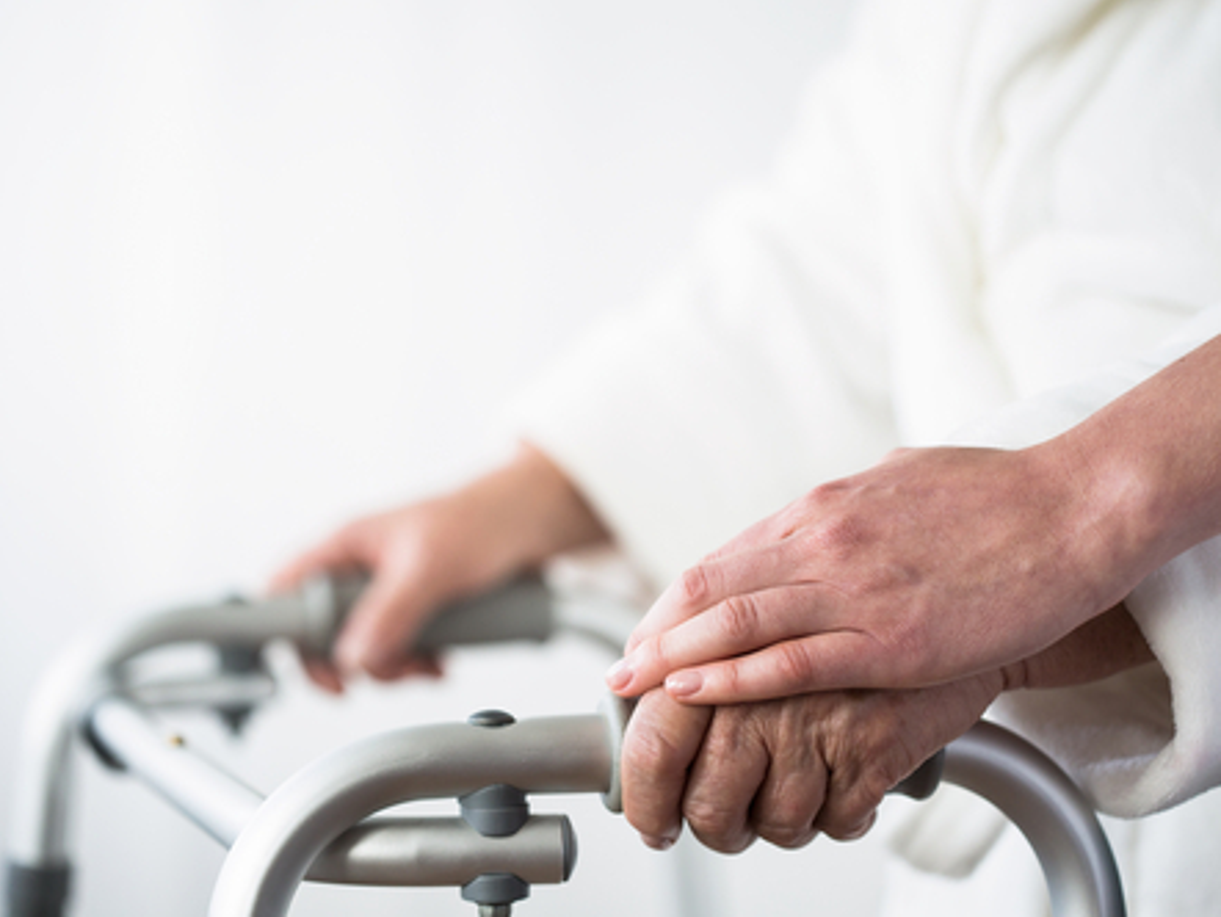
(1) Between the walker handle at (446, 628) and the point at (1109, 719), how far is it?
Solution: ~0.306 m
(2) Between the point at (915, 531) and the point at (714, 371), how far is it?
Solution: ~0.304 m
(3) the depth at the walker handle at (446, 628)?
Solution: The depth is 0.704 m.
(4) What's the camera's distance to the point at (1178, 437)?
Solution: Close to 0.441 m.
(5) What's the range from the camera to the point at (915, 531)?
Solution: The depth is 0.439 m.
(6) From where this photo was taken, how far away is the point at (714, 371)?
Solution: Roughly 0.736 m from the viewpoint.
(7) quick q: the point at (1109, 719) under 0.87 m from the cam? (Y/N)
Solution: Y
